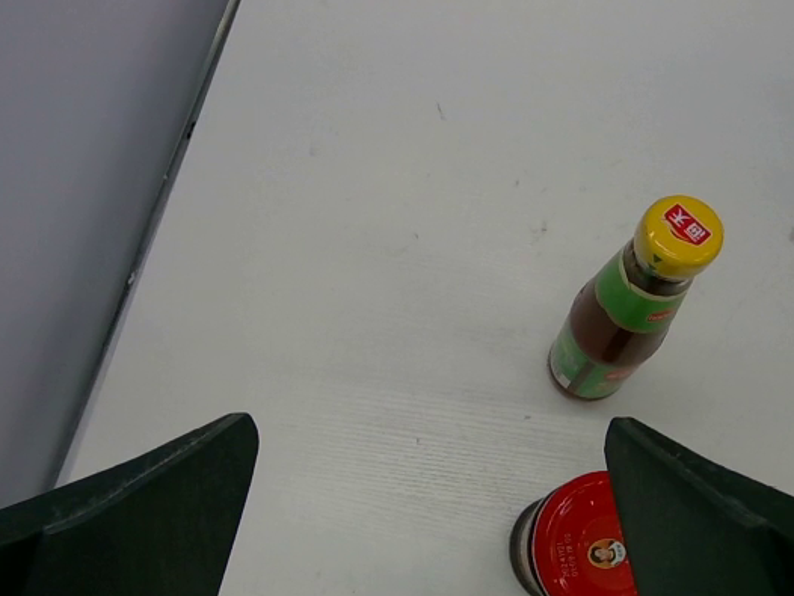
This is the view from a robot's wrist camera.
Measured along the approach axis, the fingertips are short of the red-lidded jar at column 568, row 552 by one centimetre.
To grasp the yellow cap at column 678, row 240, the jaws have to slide right.
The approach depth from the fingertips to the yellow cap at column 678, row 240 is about ten centimetres.
